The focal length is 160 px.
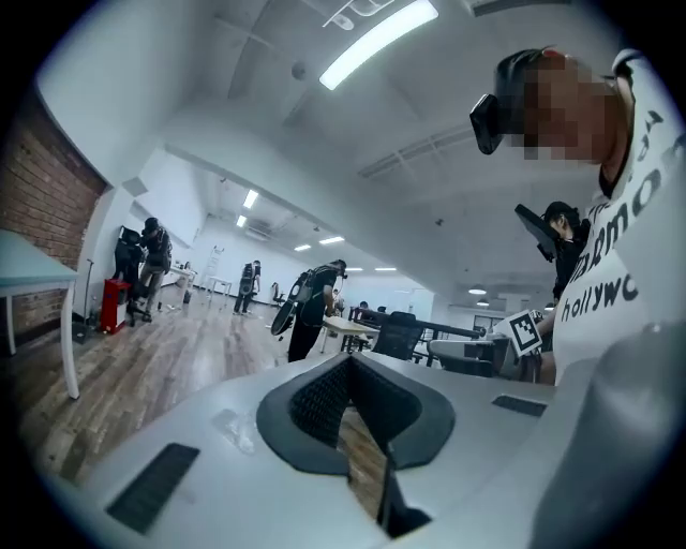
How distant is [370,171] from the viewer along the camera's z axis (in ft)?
8.581

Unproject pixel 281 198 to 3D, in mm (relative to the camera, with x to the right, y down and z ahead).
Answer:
(-861, -991, 1939)

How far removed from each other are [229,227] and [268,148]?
12.828ft

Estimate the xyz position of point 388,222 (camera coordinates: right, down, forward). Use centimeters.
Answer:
(88.3, -109.6, 329.3)

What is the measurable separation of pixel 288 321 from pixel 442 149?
10.028 ft

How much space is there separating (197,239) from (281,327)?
15.761ft

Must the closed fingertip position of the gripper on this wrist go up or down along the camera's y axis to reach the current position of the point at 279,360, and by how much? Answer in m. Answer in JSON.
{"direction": "down", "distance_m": 1.169}

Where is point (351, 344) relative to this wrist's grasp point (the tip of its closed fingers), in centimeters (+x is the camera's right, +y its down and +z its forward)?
(6.6, 120.4, 263.7)

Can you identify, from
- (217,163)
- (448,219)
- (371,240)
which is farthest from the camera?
(448,219)

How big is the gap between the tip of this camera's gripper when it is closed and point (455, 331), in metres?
2.064

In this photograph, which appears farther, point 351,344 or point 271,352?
point 351,344

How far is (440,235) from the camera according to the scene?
4128 millimetres

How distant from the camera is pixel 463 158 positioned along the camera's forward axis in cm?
188.8

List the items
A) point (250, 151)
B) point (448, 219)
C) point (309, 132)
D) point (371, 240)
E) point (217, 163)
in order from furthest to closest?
point (448, 219) > point (371, 240) > point (309, 132) > point (250, 151) > point (217, 163)

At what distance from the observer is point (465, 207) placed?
2.855 metres

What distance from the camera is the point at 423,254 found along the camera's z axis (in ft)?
14.097

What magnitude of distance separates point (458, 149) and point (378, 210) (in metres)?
1.773

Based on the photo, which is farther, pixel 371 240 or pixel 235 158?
pixel 371 240

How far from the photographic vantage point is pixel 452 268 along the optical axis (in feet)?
15.938

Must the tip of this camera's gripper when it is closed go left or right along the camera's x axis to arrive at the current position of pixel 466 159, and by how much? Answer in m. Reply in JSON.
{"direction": "right", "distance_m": 1.872}

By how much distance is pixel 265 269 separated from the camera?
16.405ft

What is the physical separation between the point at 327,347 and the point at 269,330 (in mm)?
1376

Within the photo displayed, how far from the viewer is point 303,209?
84.42 inches

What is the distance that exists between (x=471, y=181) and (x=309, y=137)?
9.290 feet

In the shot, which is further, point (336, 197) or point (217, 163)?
point (336, 197)

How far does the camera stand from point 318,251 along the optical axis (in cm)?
526.7

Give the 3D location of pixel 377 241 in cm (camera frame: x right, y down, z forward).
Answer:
(61.2, -64.0, 313.6)
